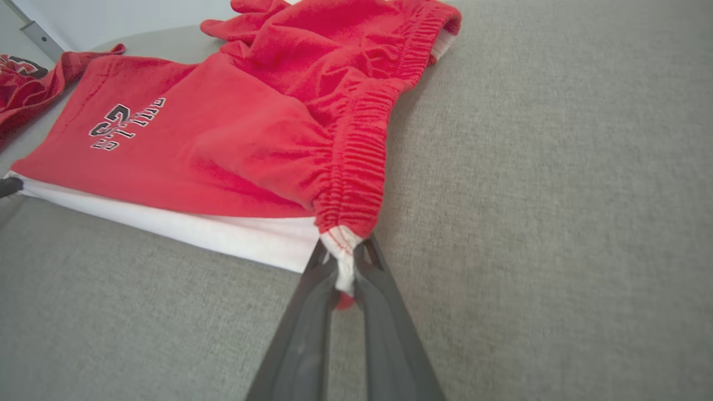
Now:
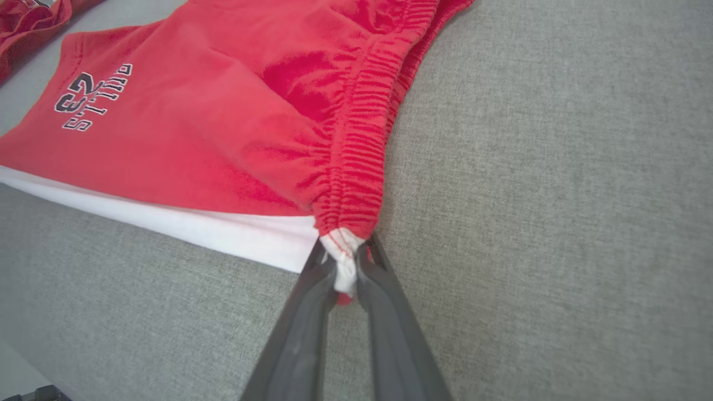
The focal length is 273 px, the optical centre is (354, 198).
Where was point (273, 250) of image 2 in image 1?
moved
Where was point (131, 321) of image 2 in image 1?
out of view
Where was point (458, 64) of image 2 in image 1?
[437, 197]
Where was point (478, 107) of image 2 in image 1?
[456, 257]
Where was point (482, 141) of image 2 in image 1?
[459, 305]
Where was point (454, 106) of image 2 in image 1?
[431, 254]
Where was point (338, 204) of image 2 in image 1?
moved
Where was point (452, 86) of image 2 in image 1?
[429, 226]
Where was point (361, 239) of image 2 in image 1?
on the gripper
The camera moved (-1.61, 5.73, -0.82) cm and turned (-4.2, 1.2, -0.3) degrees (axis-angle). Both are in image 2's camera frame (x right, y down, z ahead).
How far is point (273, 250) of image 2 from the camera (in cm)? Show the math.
In image 1: it moved, so can't triangulate
Depth by eye ≈ 11.4 cm
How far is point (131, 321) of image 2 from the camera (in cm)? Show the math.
In image 1: out of view, so can't triangulate
Depth by eye ≈ 11.9 cm
